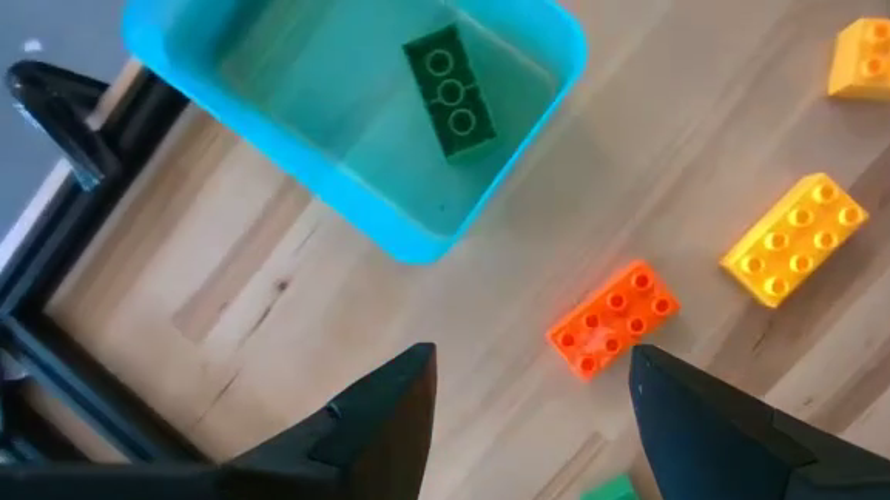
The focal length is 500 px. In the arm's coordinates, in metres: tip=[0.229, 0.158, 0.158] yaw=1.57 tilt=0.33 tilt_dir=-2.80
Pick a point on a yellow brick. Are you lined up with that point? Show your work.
Yellow brick: pixel (818, 216)
Spot straight below the gripper: (551, 305)
Offset right in the image ≈ 0.132 m
Offset up in the image ≈ 0.046 m
Image right, in the arm's axes = (cos(yaw), sin(yaw)) = (cos(1.57), sin(1.57)) = (0.001, 1.000)
Image up, in the arm's axes = (-sin(yaw), cos(yaw)) = (-1.000, 0.001)
Move = offset right × image right + offset up × image up = 0.132 × (0.001, 1.000) + 0.046 × (-1.000, 0.001) = (-0.046, 0.132) m
Goal = tip + move = (0.229, 0.158) + (-0.046, 0.132) = (0.183, 0.290) m
Length of the move = √((-0.046)² + 0.132²) = 0.140 m
Lined up (within 0.02 m)? 0.140 ≥ 0.02, so no
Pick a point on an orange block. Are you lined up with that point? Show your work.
Orange block: pixel (628, 307)
Spot straight below the gripper: (551, 305)
Offset right in the image ≈ 0.040 m
Offset up in the image ≈ 0.000 m
Image right, in the arm's axes = (cos(yaw), sin(yaw)) = (cos(1.57), sin(1.57)) = (0.001, 1.000)
Image up, in the arm's axes = (-sin(yaw), cos(yaw)) = (-1.000, 0.001)
Move = offset right × image right + offset up × image up = 0.040 × (0.001, 1.000) + 0.000 × (-1.000, 0.001) = (0.000, 0.040) m
Goal = tip + move = (0.229, 0.158) + (0.000, 0.040) = (0.229, 0.198) m
Length of the move = √(0.000² + 0.040²) = 0.040 m
Lined up (within 0.02 m)? 0.040 ≥ 0.02, so no
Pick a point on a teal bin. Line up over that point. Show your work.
Teal bin: pixel (293, 68)
Spot straight below the gripper: (551, 305)
Offset right in the image ≈ -0.147 m
Offset up in the image ≈ 0.136 m
Image right, in the arm's axes = (cos(yaw), sin(yaw)) = (cos(1.57), sin(1.57)) = (0.001, 1.000)
Image up, in the arm's axes = (-sin(yaw), cos(yaw)) = (-1.000, 0.001)
Move = offset right × image right + offset up × image up = -0.147 × (0.001, 1.000) + 0.136 × (-1.000, 0.001) = (-0.136, -0.147) m
Goal = tip + move = (0.229, 0.158) + (-0.136, -0.147) = (0.093, 0.011) m
Length of the move = √((-0.136)² + (-0.147)²) = 0.200 m
Lined up already (within 0.02 m)? 0.200 ≥ 0.02, so no
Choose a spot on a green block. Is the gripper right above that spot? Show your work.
Green block: pixel (437, 53)
Spot straight below the gripper: (551, 305)
Offset right in the image ≈ -0.057 m
Offset up in the image ≈ 0.130 m
Image right, in the arm's axes = (cos(yaw), sin(yaw)) = (cos(1.57), sin(1.57)) = (0.001, 1.000)
Image up, in the arm's axes = (-sin(yaw), cos(yaw)) = (-1.000, 0.001)
Move = offset right × image right + offset up × image up = -0.057 × (0.001, 1.000) + 0.130 × (-1.000, 0.001) = (-0.130, -0.057) m
Goal = tip + move = (0.229, 0.158) + (-0.130, -0.057) = (0.099, 0.101) m
Length of the move = √((-0.130)² + (-0.057)²) = 0.142 m
Lined up (within 0.02 m)? 0.142 ≥ 0.02, so no
